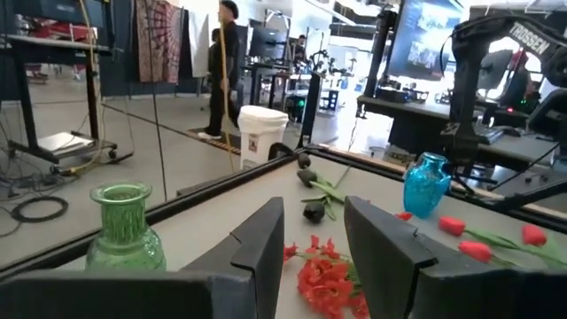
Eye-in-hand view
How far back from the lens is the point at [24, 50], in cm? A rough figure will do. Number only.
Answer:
203
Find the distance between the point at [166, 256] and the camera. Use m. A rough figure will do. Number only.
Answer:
0.37
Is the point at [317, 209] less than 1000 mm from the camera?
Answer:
yep
